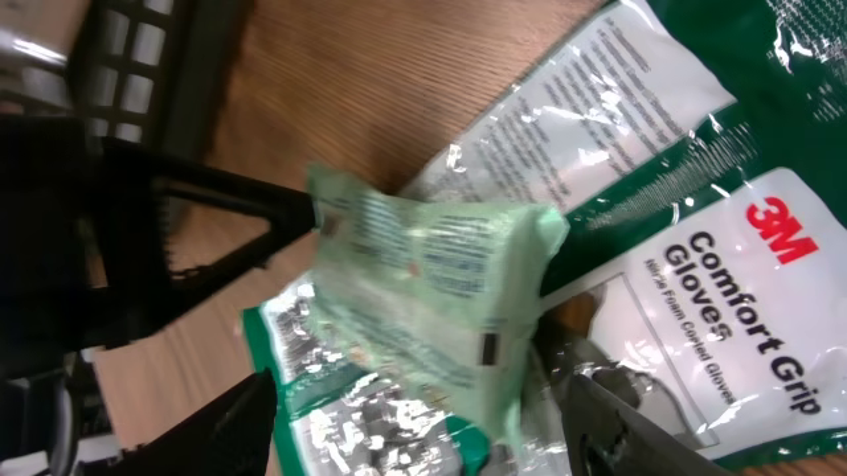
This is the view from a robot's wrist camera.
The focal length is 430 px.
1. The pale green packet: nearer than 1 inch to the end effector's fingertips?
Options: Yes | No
No
